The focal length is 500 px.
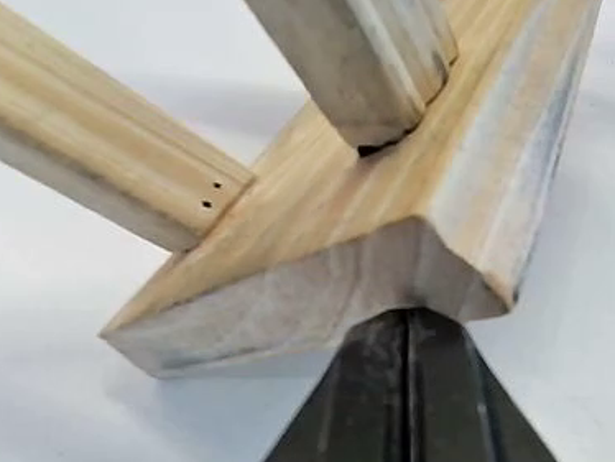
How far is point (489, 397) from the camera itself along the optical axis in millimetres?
61

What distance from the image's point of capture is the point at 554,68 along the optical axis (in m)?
0.11

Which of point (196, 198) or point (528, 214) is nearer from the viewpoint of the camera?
point (528, 214)

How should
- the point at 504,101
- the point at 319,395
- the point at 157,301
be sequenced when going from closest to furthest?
the point at 319,395 → the point at 504,101 → the point at 157,301

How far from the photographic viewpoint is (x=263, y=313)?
0.370 feet

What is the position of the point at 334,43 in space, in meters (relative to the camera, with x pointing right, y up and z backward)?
(0.005, 0.033, -0.096)

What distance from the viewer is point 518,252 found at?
0.268ft

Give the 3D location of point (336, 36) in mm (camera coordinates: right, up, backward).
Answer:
(6, 34, -95)

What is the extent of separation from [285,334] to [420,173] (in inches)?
2.12

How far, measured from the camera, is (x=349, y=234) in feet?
0.27

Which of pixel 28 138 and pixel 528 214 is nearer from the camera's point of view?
pixel 528 214

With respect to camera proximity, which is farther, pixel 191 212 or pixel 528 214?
pixel 191 212

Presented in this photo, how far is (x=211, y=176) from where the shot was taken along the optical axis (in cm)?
16.9

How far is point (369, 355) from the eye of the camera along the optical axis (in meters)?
0.07

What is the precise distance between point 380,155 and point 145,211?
8.5 centimetres

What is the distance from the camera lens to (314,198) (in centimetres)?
11.4

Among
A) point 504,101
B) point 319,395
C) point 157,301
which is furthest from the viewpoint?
point 157,301

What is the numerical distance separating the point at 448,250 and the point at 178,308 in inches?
3.20

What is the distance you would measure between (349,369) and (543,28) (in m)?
0.10

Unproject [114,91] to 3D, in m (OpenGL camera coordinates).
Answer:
(-0.058, 0.042, -0.172)

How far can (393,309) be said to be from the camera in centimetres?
8.7

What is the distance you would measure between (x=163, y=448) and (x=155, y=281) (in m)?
0.06

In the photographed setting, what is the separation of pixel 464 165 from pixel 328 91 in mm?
35
